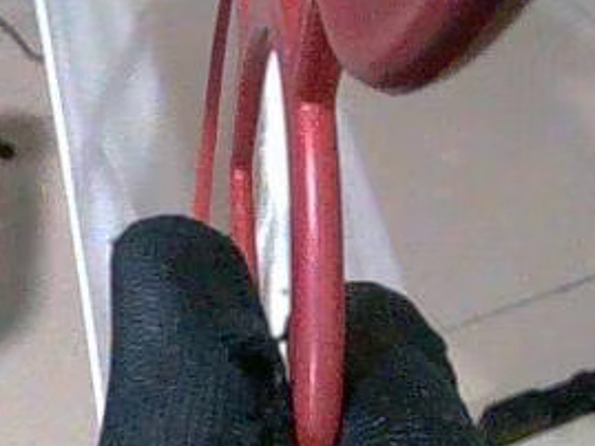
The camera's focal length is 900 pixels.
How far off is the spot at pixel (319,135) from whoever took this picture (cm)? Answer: Roughly 7.8 cm.
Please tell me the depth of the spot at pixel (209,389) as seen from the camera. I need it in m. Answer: Looks like 0.066 m.
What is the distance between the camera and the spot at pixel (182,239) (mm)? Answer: Its depth is about 88 mm.
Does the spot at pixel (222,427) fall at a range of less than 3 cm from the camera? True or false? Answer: false
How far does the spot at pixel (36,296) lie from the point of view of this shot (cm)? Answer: Looks like 107.6 cm.
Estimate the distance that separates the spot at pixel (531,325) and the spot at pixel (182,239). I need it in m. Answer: I get 0.938 m.
